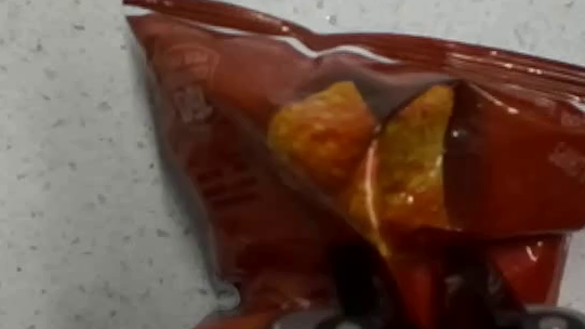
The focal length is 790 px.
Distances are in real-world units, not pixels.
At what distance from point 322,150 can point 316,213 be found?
0.054ft

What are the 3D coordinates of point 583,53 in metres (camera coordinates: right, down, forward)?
(0.076, -0.029, 0.214)

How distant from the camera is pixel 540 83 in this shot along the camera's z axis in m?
0.16

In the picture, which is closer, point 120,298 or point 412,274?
point 412,274

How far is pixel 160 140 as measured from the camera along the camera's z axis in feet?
0.74

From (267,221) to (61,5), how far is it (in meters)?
0.10

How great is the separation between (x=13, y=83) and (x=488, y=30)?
5.19 inches

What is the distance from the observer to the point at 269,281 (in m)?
0.18

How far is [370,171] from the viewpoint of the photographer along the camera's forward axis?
147mm

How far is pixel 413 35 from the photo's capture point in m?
0.22

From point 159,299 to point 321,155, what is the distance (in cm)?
10.3

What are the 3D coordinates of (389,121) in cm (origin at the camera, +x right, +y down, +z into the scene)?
(1.8, -0.8, 14.8)

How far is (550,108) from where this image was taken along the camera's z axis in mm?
156

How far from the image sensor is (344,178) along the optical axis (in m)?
0.15

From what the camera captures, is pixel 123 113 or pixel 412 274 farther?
pixel 123 113

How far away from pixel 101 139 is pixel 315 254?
0.09 m

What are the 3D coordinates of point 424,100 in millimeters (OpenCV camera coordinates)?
(24, -12, 149)

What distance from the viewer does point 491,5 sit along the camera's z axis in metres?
0.21

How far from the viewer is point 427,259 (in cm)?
15.7

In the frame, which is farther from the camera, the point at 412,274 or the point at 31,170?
the point at 31,170

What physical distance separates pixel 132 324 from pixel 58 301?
0.02 m
